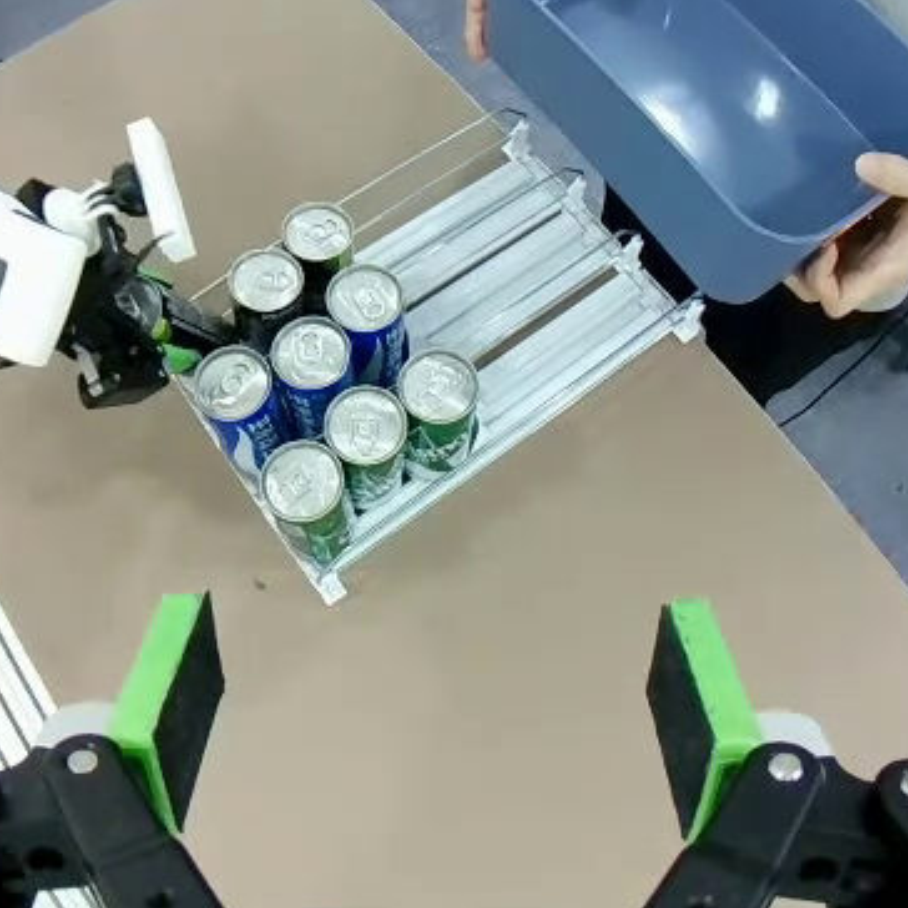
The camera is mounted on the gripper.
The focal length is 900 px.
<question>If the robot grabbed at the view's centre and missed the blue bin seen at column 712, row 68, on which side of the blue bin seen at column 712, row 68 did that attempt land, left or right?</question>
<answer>Left.</answer>
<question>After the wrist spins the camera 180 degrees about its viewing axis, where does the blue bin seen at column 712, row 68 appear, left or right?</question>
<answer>Left.</answer>
